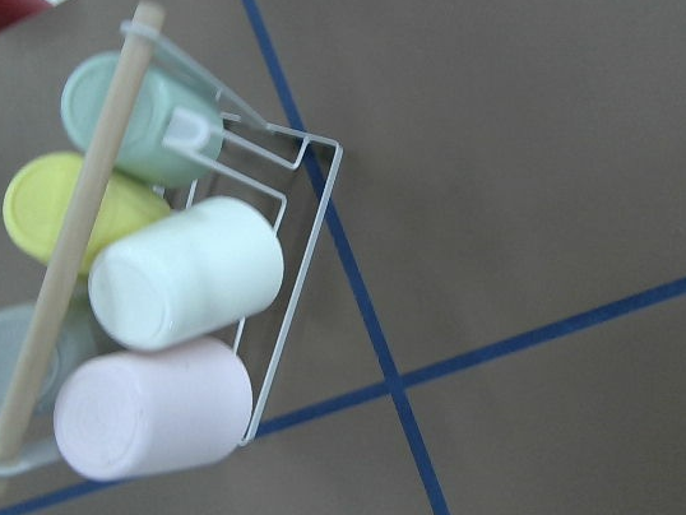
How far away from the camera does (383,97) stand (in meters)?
0.424

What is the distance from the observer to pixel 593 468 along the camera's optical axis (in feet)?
1.235

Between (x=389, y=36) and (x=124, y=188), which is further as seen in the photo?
(x=389, y=36)

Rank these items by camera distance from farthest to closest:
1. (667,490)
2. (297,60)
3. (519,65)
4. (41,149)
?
(41,149) → (297,60) → (519,65) → (667,490)

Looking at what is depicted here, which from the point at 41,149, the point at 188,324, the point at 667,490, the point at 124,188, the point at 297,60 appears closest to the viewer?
the point at 188,324

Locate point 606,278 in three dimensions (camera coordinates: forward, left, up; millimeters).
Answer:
(383, -169, -13)

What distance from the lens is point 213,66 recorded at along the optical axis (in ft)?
1.493

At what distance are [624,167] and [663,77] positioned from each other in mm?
64

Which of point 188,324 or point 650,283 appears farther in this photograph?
point 650,283

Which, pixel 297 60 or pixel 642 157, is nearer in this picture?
pixel 642 157

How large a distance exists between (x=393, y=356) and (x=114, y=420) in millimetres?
195

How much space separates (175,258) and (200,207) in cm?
5.5

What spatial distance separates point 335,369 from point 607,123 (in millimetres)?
245

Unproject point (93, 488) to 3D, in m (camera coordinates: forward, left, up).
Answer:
(0.448, 0.188, -0.175)

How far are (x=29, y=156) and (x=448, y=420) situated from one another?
39.0 centimetres

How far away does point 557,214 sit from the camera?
0.393m

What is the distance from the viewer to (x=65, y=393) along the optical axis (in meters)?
0.282

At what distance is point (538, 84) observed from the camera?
0.402 metres

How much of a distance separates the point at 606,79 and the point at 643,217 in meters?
0.094

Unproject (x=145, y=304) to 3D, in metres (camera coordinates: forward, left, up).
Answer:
(0.278, 0.093, -0.022)

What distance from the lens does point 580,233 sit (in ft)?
1.276

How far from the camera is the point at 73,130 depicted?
297mm

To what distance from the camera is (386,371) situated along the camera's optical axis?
0.408 m
